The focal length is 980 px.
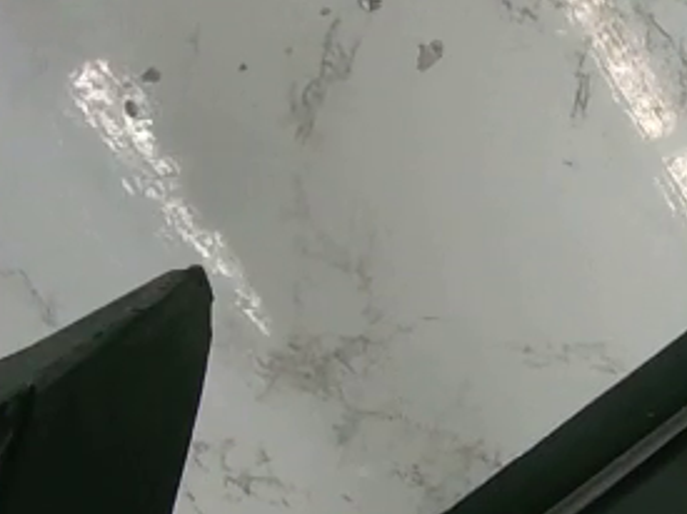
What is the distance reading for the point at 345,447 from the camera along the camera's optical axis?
1.149 ft

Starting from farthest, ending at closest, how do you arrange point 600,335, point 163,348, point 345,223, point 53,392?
point 600,335, point 345,223, point 163,348, point 53,392

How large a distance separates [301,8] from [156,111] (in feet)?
0.178

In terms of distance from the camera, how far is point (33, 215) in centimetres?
31.6

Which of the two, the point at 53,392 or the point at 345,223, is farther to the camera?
the point at 345,223

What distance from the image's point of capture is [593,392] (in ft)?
1.165

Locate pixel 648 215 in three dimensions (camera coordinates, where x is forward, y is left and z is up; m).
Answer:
(0.338, -0.108, 0.014)

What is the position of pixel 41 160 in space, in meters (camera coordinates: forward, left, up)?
(0.311, 0.090, 0.030)

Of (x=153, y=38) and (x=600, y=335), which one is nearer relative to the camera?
(x=153, y=38)

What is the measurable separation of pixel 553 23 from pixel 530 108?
2.9 centimetres

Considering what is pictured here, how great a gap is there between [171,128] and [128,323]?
0.645 ft

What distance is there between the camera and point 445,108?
319 millimetres

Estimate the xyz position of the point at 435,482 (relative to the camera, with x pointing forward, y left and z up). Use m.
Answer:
(0.358, -0.034, -0.080)

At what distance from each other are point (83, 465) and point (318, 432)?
24.0 centimetres

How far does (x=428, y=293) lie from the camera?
0.337m

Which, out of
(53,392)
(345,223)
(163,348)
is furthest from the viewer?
(345,223)

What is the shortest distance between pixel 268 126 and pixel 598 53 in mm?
112

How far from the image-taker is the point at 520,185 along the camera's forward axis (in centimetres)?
33.0

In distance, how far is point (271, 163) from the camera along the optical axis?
31.9 centimetres

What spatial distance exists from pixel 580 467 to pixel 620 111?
0.447 feet

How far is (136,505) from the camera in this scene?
5.00 inches

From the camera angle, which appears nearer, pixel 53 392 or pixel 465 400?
pixel 53 392

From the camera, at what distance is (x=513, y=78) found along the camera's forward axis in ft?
1.044
